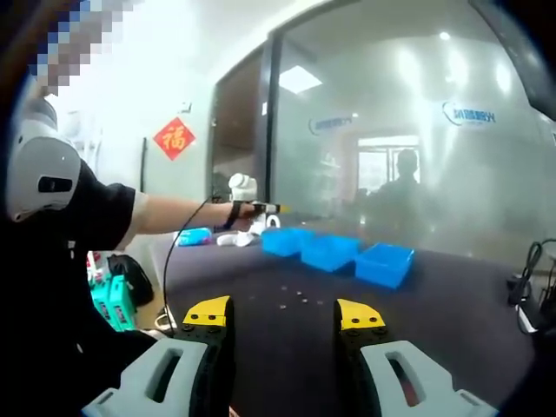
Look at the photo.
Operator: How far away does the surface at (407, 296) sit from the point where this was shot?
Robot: 28.1 cm.
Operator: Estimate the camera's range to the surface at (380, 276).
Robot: 34.3 cm.
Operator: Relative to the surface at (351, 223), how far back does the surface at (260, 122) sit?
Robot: 27.8 cm.
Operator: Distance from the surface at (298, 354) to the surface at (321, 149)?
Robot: 81.1 cm.
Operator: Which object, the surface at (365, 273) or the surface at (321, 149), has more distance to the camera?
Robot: The surface at (321, 149).
